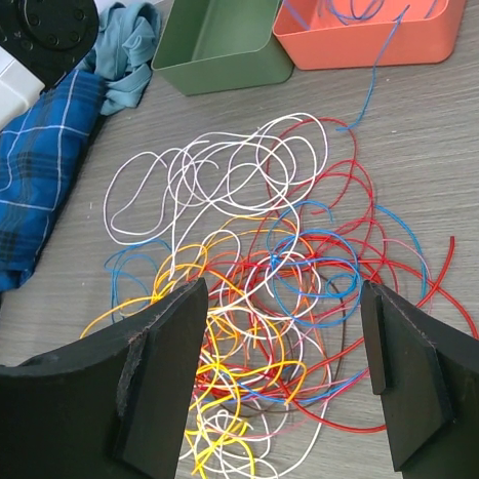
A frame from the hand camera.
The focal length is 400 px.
**Question:** can u tell if the orange tray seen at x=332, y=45 is left or right of gripper
**Answer:** With the gripper as reference, the orange tray sits to the right.

**Question:** What's the along-axis gap between the gripper tips and the orange tray? Round it.
**Answer:** In the gripper's forward direction, the gap from the tips to the orange tray measures 34 cm.

